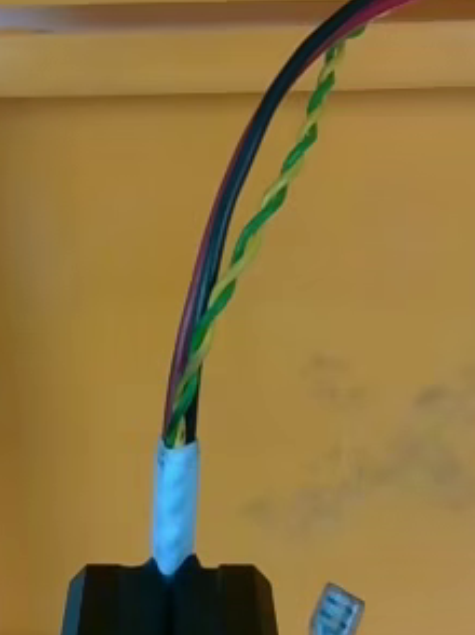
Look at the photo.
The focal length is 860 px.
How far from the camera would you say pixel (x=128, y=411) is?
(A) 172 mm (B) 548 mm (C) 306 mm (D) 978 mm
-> C
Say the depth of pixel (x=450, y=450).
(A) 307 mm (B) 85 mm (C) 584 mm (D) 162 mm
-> A
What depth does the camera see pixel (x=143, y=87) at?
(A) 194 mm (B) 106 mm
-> A
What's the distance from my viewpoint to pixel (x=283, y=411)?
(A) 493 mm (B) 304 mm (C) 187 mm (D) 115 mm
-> B
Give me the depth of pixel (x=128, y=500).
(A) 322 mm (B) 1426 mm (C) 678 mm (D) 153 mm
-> A
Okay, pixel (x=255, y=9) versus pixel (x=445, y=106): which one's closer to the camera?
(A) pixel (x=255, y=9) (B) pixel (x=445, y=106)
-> A
